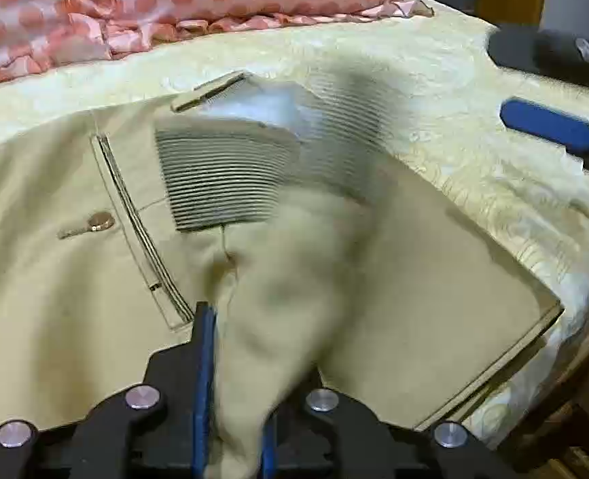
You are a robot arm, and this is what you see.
Can you measure point (129, 148) to the pale yellow bedspread at (452, 91), in centimeters?
approx 27.5 cm
Can you see whether the pale yellow bedspread at (452, 91) or point (365, 287) is farther from the camera?
The pale yellow bedspread at (452, 91) is the farther one.
Estimate the camera's range to point (190, 356). (Unit: centimeters)
It's about 9.0 cm away.
What's the depth to point (52, 14), in centimeters?
About 34.4 cm.
How far from the camera would you say point (539, 157) is, in centimeters?
25.9 cm from the camera.
